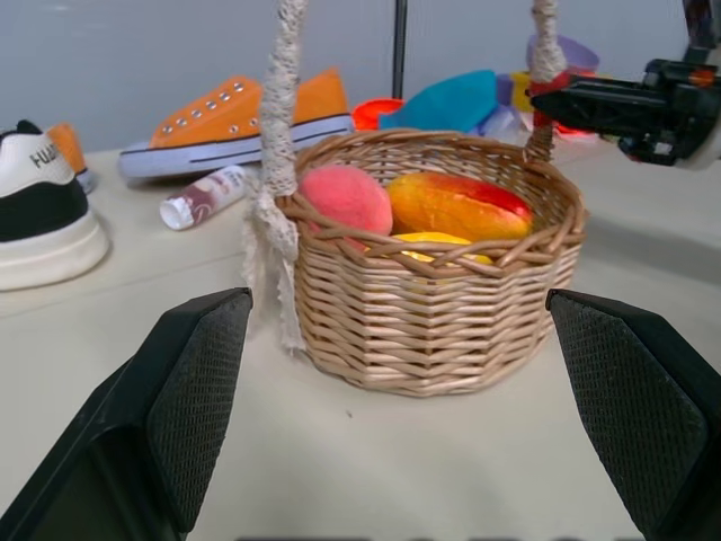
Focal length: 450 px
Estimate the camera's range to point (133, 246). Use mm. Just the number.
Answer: 406
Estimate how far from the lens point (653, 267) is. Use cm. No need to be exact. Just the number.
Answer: 38
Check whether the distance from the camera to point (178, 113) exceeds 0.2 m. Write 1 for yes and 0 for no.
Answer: 1
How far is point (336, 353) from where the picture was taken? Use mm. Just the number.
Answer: 254
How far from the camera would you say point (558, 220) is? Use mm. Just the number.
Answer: 280
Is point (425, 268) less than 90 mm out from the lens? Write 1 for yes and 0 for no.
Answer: 0
